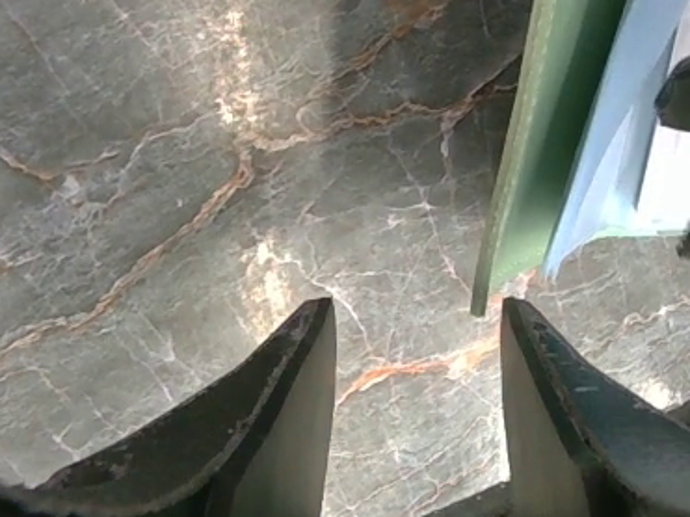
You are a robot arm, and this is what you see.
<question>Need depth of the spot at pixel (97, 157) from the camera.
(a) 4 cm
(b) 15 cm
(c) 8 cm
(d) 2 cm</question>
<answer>b</answer>
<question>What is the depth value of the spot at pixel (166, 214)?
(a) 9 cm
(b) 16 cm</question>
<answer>b</answer>
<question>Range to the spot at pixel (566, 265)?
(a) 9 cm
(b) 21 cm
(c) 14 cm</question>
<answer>b</answer>
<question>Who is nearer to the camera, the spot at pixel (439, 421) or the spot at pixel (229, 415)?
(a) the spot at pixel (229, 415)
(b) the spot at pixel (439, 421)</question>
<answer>a</answer>
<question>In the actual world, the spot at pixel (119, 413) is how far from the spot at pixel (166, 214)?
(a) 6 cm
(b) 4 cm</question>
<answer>b</answer>
